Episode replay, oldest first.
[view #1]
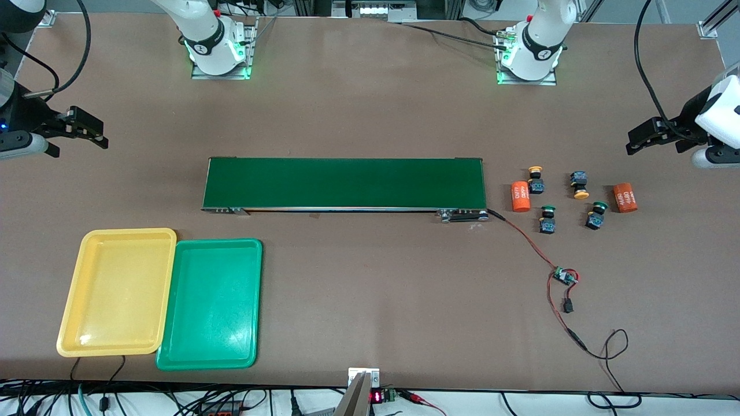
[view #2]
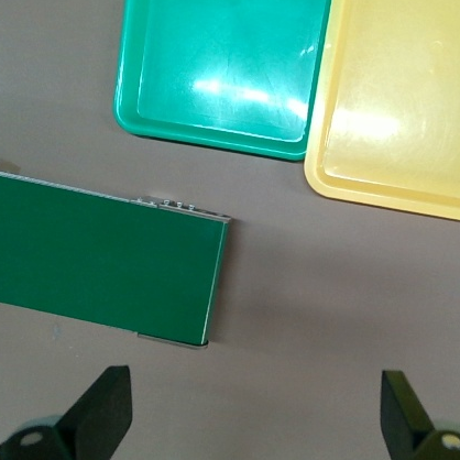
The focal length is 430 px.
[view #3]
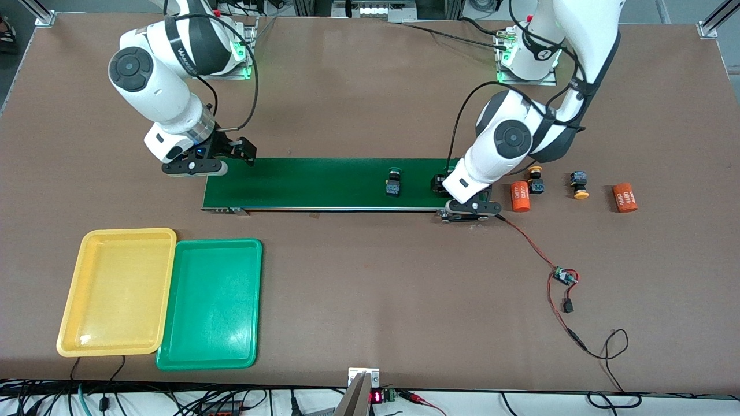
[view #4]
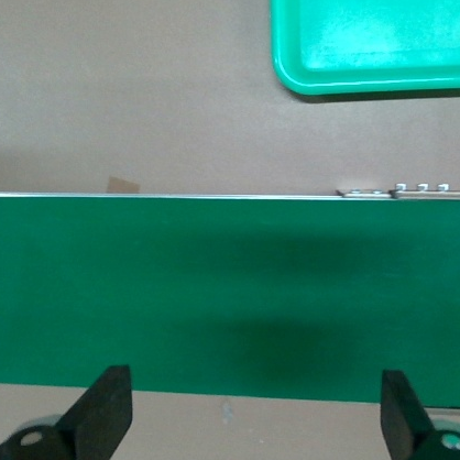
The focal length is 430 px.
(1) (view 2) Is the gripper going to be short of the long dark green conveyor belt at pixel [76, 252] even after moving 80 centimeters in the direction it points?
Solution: no
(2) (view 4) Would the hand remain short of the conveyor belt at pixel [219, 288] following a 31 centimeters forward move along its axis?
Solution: no
